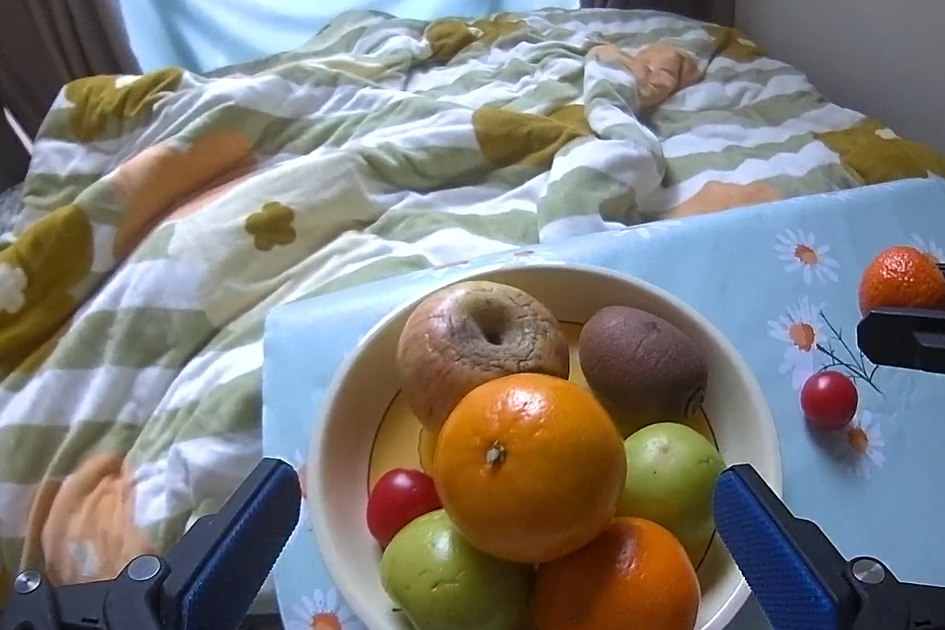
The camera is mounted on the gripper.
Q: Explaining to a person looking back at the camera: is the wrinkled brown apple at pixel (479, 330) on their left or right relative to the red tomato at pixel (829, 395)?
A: Right
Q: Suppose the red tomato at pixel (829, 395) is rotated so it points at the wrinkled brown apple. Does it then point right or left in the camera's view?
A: Left
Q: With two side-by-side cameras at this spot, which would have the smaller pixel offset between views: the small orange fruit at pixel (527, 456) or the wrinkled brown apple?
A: The wrinkled brown apple
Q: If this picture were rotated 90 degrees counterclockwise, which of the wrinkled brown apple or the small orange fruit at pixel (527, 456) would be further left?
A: The wrinkled brown apple
